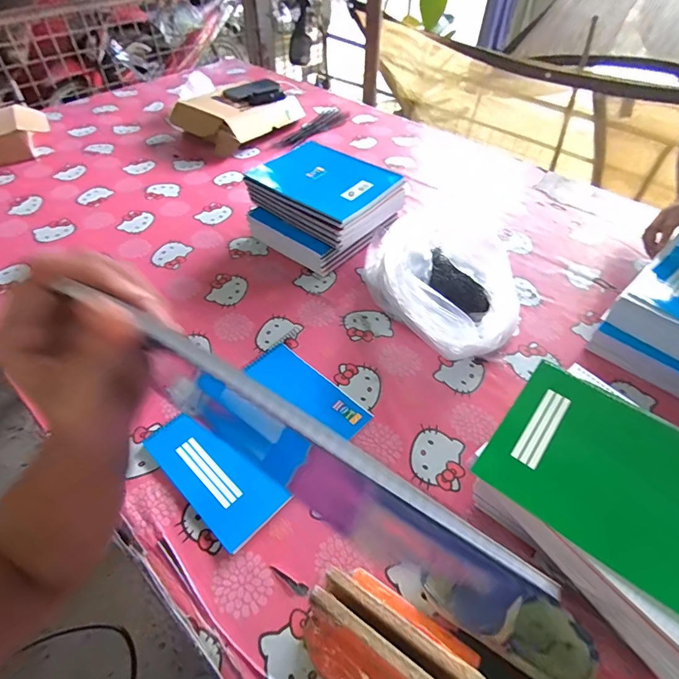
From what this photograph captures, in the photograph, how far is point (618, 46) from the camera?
53.37 inches

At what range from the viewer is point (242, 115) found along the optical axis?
1147 millimetres

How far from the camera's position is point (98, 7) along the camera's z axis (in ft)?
4.491

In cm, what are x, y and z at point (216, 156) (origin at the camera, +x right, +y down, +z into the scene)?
(-33.0, -49.0, 110.6)

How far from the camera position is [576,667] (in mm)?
404

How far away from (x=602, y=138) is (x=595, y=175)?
13.2 centimetres

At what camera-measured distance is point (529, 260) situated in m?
0.848

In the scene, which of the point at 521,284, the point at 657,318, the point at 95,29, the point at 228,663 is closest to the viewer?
the point at 228,663

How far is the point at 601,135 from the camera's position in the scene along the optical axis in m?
1.490

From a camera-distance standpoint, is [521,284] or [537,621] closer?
[537,621]

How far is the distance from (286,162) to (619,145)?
1318mm

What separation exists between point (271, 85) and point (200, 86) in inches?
9.39

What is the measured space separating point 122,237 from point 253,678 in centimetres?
81.8

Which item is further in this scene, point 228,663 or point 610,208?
point 610,208

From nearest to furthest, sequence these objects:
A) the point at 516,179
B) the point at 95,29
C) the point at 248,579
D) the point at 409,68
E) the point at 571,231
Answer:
the point at 248,579 → the point at 571,231 → the point at 516,179 → the point at 95,29 → the point at 409,68

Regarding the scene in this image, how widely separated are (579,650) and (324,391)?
16.05 inches

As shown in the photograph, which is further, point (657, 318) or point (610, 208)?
point (610, 208)

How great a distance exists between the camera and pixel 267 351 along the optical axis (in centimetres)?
67.4

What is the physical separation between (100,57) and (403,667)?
78.66 inches

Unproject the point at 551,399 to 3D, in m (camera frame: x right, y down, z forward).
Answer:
(0.256, 0.073, 0.499)

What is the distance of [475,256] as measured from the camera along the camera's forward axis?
0.726 metres

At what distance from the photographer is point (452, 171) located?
3.728ft

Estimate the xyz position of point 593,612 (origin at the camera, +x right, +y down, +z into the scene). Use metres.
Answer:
(0.260, 0.280, 0.424)
